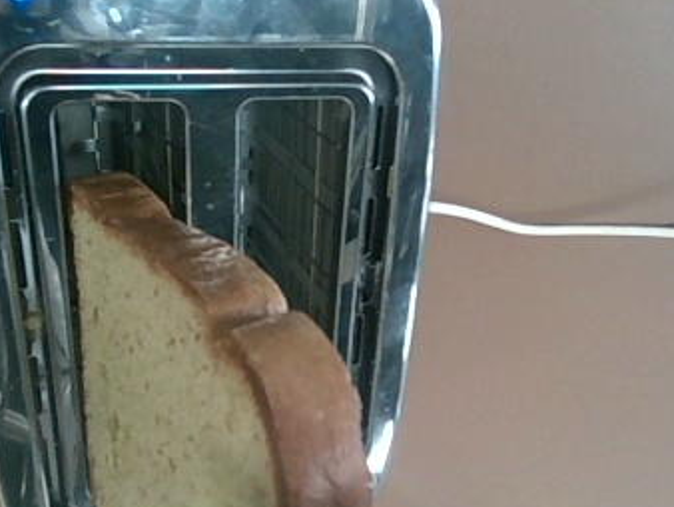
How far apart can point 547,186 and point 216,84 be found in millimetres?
342

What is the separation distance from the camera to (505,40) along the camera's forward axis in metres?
0.462

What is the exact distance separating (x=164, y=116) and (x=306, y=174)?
6.9 centimetres

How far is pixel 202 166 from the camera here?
233 mm

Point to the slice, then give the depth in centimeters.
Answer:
(206, 406), 16.4 centimeters

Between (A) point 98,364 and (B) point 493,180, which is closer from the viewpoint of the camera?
(A) point 98,364

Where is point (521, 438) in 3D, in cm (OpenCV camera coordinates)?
(14.7, 14.8, 60.7)

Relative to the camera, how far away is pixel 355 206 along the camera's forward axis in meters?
0.264

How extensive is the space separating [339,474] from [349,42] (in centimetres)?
13.7

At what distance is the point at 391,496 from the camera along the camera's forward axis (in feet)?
1.899

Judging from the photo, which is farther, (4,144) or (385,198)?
(385,198)

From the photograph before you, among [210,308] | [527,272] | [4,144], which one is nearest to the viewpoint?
[210,308]

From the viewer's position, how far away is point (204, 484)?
17.1cm

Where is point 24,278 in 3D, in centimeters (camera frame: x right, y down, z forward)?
(-9.1, 0.7, 22.6)

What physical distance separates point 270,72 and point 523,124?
11.71 inches

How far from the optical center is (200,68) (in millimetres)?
220

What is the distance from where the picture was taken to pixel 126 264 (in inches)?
7.58

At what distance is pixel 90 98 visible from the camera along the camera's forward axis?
0.214m
